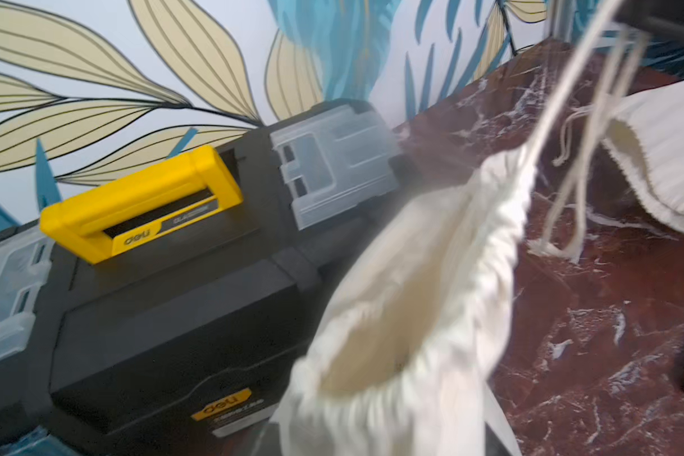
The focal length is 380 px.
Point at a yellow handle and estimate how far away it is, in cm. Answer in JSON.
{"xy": [78, 219], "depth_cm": 25.6}
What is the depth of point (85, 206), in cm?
25.7
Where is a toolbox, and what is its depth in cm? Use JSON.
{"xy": [78, 367], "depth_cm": 24.4}
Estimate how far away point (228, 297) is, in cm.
25.5
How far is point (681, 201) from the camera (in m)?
0.369
